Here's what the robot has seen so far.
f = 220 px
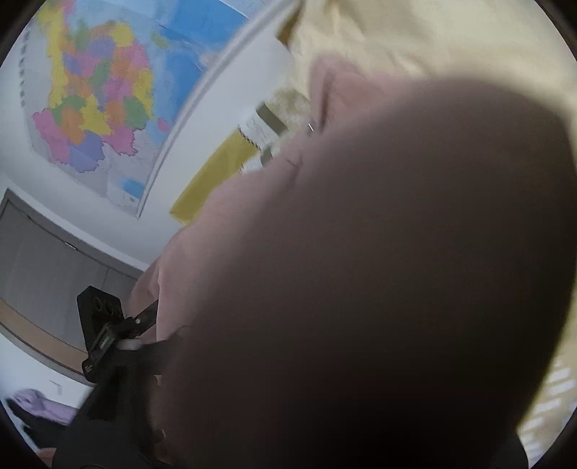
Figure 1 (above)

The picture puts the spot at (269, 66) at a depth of 10 inches.
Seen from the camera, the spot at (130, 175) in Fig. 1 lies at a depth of 19 inches.
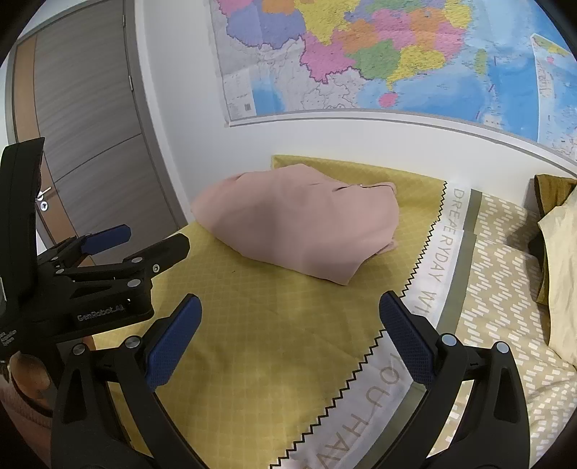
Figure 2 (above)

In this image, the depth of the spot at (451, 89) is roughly 9 inches.
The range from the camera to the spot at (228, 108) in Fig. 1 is 13 inches.
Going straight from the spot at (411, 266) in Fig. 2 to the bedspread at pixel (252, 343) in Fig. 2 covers 8 inches.
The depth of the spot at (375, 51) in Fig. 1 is 4 inches.
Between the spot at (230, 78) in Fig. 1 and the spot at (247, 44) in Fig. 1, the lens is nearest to the spot at (247, 44) in Fig. 1.
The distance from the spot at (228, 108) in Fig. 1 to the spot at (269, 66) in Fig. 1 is 4 inches.
